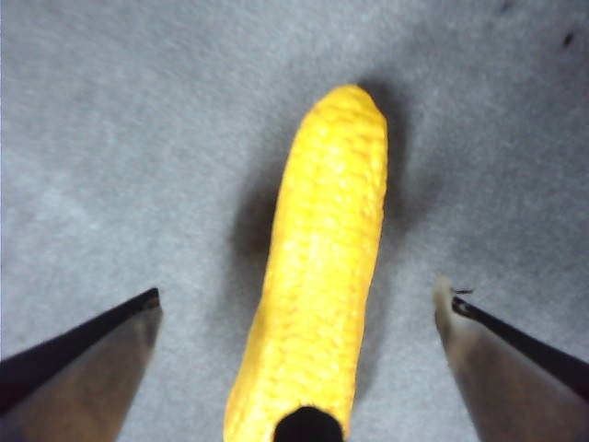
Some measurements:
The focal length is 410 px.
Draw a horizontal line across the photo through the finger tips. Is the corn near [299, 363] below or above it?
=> Below
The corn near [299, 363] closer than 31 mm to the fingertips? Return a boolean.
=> True
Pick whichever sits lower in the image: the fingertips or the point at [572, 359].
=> The point at [572, 359]
